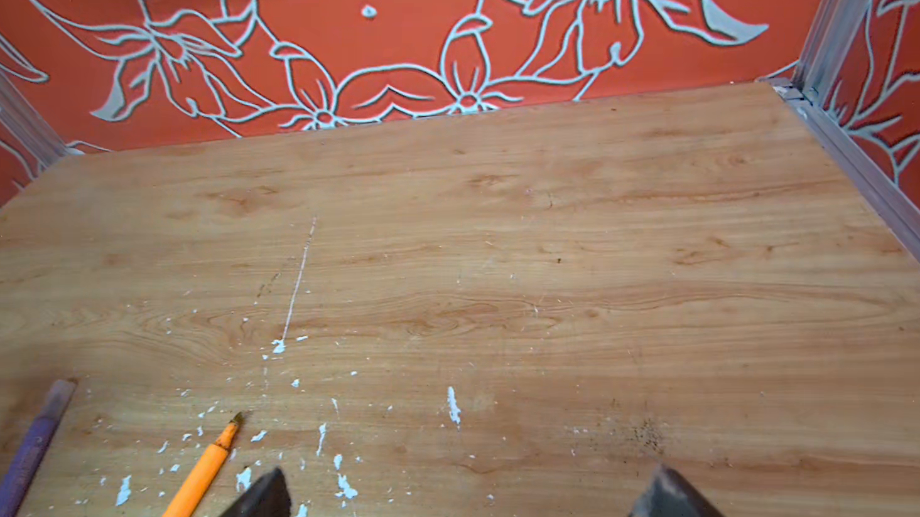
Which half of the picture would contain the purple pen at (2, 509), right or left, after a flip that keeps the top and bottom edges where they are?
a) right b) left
a
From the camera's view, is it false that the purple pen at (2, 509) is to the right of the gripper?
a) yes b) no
a
